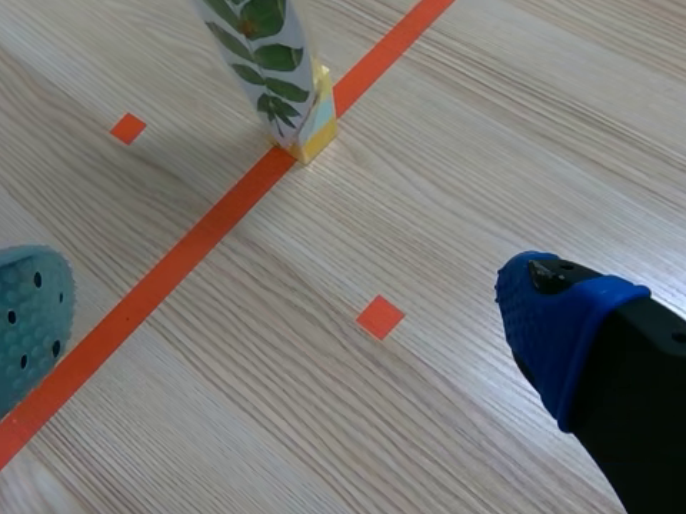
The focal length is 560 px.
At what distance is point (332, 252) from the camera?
336mm

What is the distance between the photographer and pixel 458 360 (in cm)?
30.4

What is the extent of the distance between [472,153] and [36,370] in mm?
300

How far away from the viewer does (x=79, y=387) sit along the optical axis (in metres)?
0.313

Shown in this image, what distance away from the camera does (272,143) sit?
370mm

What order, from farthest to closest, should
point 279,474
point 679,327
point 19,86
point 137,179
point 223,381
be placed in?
1. point 19,86
2. point 137,179
3. point 223,381
4. point 279,474
5. point 679,327

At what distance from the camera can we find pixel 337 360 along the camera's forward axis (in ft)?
1.014

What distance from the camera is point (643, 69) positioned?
1.225 feet

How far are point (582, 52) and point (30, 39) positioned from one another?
1.342 ft

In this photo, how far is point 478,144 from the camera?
358mm

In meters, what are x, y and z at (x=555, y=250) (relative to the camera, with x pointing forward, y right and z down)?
(0.326, 0.123, -0.004)

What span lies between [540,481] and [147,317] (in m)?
0.232

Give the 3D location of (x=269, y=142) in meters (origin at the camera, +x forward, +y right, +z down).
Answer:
(0.371, -0.049, -0.076)

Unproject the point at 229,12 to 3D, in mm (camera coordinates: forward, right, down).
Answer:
(245, -50, -108)

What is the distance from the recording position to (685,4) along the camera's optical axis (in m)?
0.393

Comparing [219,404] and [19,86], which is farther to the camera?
[19,86]

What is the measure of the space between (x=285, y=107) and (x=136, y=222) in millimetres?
124

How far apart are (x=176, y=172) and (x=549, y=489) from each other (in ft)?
0.940

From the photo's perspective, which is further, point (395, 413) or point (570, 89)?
point (570, 89)

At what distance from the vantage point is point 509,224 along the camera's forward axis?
335 mm

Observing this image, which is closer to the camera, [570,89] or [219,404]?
[219,404]

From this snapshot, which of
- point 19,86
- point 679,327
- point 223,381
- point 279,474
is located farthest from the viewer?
point 19,86

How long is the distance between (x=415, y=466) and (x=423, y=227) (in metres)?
0.136
